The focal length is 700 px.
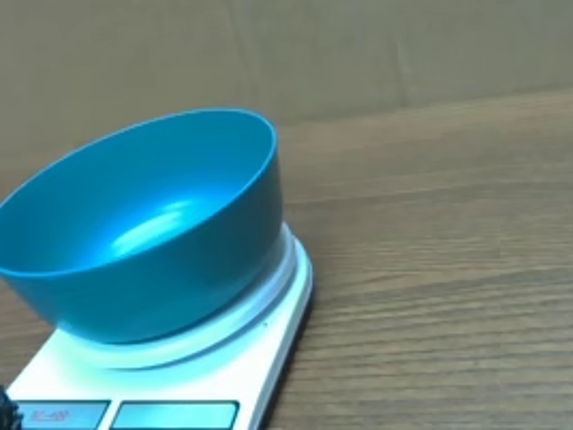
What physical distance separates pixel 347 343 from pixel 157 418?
0.350 feet

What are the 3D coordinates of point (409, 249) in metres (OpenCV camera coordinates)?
(0.080, 0.022, 0.446)

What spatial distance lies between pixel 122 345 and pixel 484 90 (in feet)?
1.282

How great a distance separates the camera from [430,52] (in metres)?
0.600

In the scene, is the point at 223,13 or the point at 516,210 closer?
the point at 516,210

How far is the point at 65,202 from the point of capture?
454 millimetres

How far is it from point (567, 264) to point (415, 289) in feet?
0.291

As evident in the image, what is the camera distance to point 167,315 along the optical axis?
35.7cm

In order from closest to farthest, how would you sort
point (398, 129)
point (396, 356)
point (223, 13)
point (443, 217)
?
point (396, 356)
point (443, 217)
point (398, 129)
point (223, 13)

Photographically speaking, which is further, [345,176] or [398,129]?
[398,129]

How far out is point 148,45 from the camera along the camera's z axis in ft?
2.254

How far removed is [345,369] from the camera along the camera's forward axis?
370 mm

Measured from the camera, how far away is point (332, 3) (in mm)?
604

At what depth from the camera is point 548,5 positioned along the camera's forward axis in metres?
0.547

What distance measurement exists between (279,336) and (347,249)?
0.111 m

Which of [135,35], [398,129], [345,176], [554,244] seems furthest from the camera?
[135,35]

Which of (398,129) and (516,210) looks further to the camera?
(398,129)

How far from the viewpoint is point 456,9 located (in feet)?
1.880

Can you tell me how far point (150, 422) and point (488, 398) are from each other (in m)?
0.163

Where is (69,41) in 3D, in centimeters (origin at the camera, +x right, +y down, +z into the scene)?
(-21.5, -17.5, 71.2)

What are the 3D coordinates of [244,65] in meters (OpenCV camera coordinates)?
(-0.038, -0.144, 0.665)

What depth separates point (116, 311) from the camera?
13.72 inches

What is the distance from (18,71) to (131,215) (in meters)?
0.363
